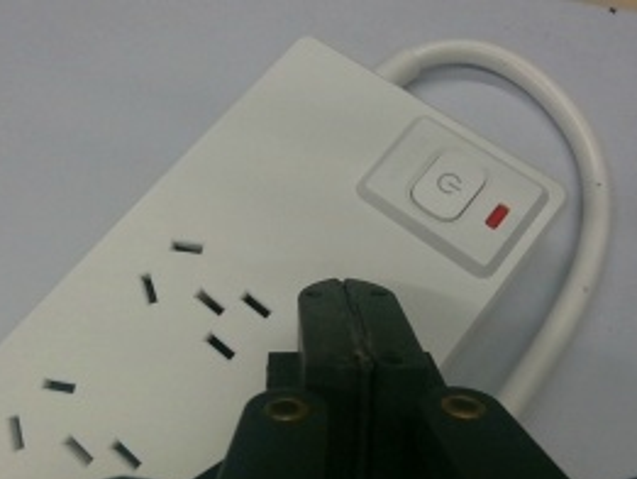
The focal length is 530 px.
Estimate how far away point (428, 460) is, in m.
0.07
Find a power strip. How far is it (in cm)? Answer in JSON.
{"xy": [335, 184], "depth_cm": 13.2}
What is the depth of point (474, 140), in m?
0.13
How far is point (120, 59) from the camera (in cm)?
18.3
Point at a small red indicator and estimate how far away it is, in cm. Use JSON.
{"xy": [501, 211], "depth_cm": 12.3}
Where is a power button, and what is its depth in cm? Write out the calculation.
Position in the image: (452, 182)
Edges: (431, 168), (469, 202)
Size in pixels = sqrt((469 - 431)**2 + (202 - 168)**2) = 51 px
Physical size ~ 1.2 cm
Depth = focal length * physical size / size in pixels = 530 * 1.2 / 51 = 12.5 cm
